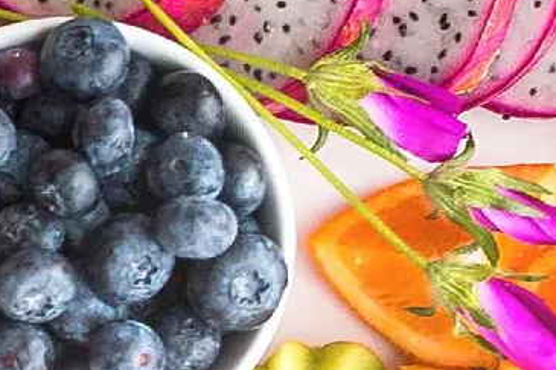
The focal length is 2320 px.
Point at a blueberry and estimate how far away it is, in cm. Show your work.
Location: (239, 285)
Endpoints: (200, 315), (281, 251)
Size in pixels = √((281 − 200)² + (315 − 251)²) = 103 px
Physical size ≈ 1.8 cm
Depth = focal length × physical size / size in pixels = 2320 × 1.8 / 103 = 40.5 cm
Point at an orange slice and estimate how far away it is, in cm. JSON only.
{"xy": [398, 276], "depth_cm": 46.7}
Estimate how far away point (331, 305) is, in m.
0.472
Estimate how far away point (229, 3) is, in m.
0.441
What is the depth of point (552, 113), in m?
0.465
